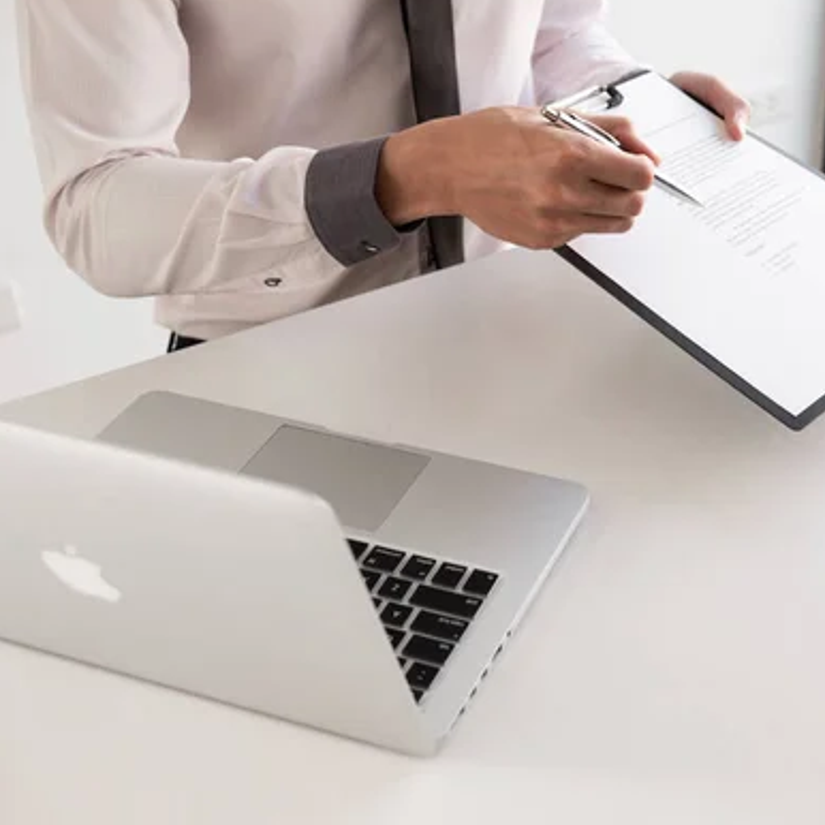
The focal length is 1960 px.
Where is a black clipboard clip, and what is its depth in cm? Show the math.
Pixel: (593, 99)
Edge pixels: (548, 105), (625, 97)
Apparent size = √((625 - 548)² + (105 - 97)²) = 77 px
Real size ≈ 5.8 cm
Depth = focal length · real size / apparent size = 1960 · 5.8 / 77 = 147.6 cm
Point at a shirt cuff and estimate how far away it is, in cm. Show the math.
Pixel: (349, 201)
Edge pixels: (338, 146), (357, 261)
Apparent size = √((357 - 338)² + (261 - 146)²) = 117 px
Real size ≈ 8.2 cm
Depth = focal length · real size / apparent size = 1960 · 8.2 / 117 = 137.4 cm
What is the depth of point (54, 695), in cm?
116.0
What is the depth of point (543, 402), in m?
1.40
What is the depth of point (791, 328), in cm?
137.0
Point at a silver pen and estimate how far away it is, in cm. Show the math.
Pixel: (614, 142)
Edge pixels: (541, 107), (704, 206)
Apparent size = √((704 - 541)² + (206 - 107)²) = 191 px
Real size ≈ 13.1 cm
Depth = focal length · real size / apparent size = 1960 · 13.1 / 191 = 134.4 cm
